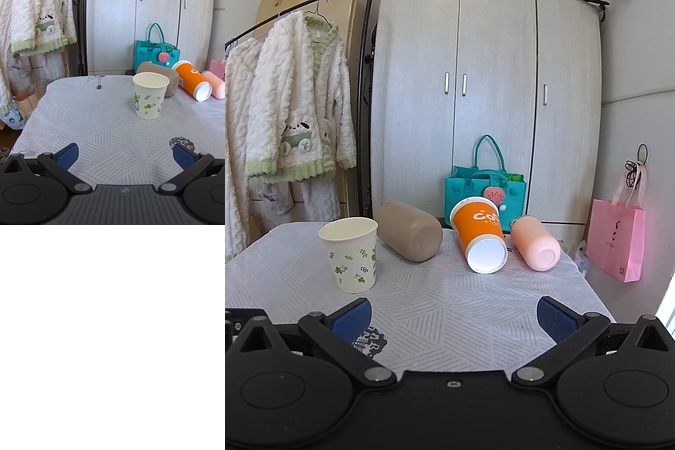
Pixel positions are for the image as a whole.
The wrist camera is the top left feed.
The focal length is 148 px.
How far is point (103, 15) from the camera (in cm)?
83.3
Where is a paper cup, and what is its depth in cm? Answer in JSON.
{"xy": [150, 96], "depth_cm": 25.8}
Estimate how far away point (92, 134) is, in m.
0.252
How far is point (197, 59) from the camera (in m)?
1.121
